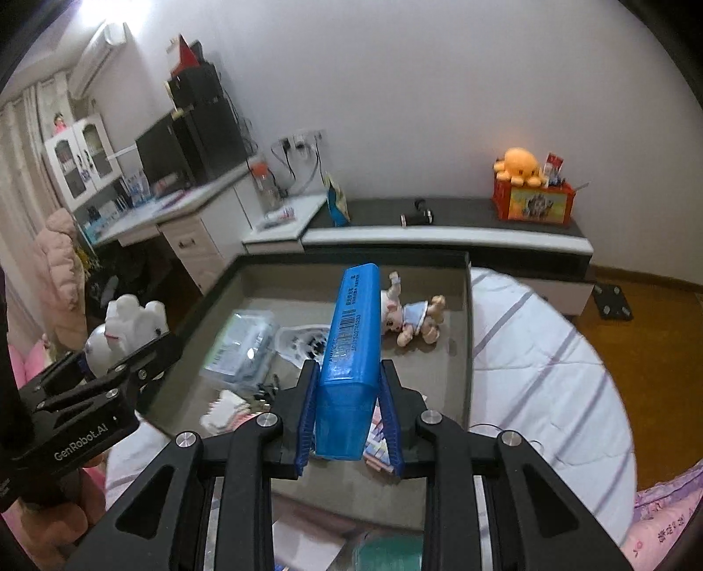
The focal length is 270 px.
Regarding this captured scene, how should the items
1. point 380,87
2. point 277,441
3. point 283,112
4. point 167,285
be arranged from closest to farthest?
point 277,441 → point 380,87 → point 283,112 → point 167,285

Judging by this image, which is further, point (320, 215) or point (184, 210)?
point (320, 215)

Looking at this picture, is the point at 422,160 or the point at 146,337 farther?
the point at 422,160

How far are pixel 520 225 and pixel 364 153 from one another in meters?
0.730

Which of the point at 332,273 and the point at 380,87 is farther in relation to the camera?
the point at 380,87

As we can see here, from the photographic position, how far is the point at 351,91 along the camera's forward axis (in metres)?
0.884

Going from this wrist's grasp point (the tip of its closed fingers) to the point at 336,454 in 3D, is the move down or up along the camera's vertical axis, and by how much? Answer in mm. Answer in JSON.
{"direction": "down", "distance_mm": 22}

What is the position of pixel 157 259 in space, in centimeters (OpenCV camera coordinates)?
(-173.2, -38.7, 203.8)

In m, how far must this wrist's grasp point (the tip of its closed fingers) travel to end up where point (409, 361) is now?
0.118

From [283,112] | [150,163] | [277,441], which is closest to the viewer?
[277,441]

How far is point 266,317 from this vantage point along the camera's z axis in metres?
0.267

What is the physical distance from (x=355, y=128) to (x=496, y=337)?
111.2cm

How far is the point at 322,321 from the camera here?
29.0cm

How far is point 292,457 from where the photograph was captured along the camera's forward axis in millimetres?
62

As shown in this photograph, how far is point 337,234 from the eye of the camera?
103.6cm

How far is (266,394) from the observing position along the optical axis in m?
0.223

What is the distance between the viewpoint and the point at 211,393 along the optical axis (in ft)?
0.813

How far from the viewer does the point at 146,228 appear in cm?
102.4

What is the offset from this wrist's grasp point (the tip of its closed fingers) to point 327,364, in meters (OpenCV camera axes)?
(-0.008, -0.011, -0.021)

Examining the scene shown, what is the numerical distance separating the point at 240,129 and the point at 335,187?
65.3 centimetres

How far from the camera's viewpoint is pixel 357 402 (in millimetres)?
95

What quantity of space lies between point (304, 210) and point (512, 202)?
0.903 m

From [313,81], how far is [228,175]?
56.7 centimetres

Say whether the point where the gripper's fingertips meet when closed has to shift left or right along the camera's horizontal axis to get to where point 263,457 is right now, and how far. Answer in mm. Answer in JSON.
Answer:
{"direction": "left", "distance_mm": 23}

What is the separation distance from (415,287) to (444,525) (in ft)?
0.818

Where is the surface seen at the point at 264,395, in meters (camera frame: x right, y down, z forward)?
(-0.072, 0.083, 0.223)

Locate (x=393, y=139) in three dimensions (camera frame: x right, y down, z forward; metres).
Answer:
(0.205, -0.694, 1.001)
